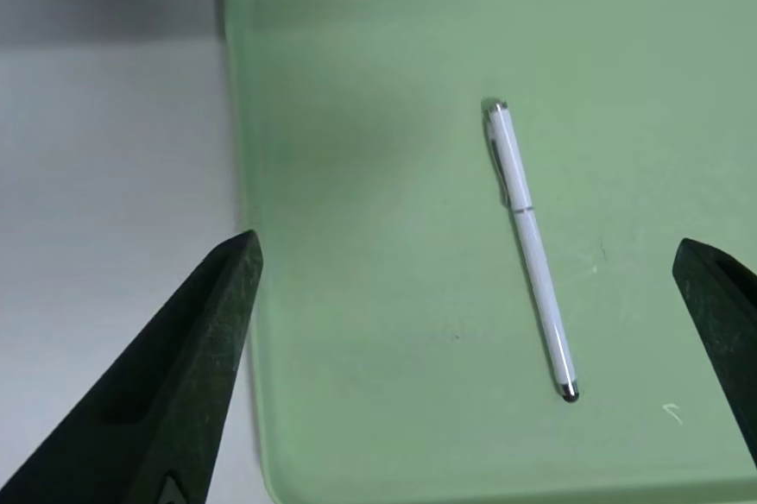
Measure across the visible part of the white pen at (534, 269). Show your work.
Real size ≈ 13.9 cm
Edges: (492, 100), (568, 401)
Apparent size = √((568 - 492)² + (401 - 100)²) = 310 px
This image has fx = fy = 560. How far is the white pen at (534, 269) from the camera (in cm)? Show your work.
Distance from the camera = focal length · real size / apparent size = 560 · 13.9 / 310 = 25.1 cm
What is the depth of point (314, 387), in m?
0.256
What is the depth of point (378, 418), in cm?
25.9
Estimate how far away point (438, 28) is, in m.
0.239
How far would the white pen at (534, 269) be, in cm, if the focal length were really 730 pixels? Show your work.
Distance from the camera = focal length · real size / apparent size = 730 · 13.9 / 310 = 32.7 cm
